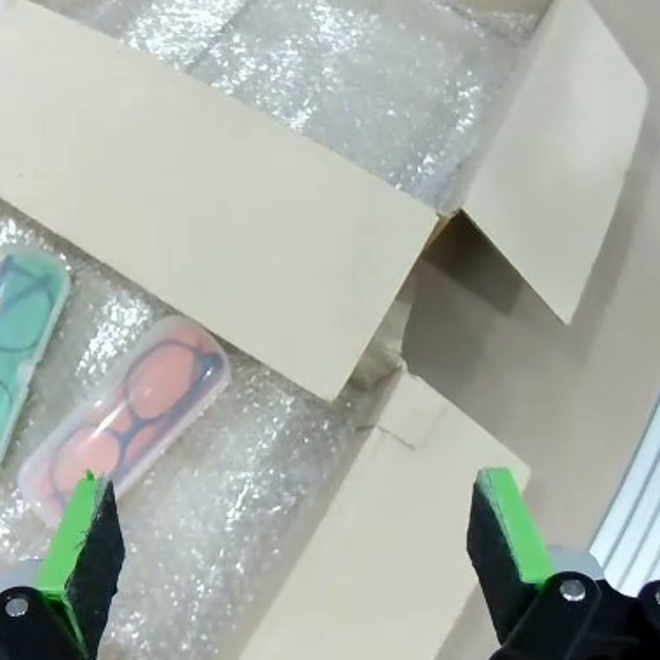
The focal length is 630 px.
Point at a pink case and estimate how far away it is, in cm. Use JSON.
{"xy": [175, 370], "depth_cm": 42.7}
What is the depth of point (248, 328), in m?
0.336
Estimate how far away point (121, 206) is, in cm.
35.0
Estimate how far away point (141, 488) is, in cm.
40.7
